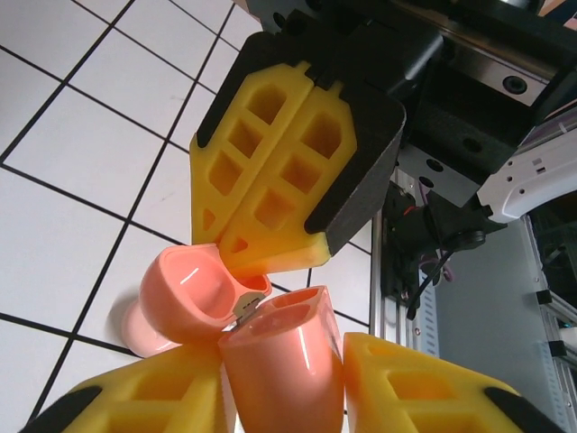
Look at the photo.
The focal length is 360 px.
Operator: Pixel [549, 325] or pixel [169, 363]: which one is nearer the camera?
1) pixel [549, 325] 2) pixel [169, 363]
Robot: 2) pixel [169, 363]
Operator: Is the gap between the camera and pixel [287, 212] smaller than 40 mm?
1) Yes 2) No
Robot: 2) No
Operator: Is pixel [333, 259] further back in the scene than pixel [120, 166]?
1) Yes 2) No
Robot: 1) Yes
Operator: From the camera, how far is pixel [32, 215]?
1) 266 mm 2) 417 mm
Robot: 1) 266 mm
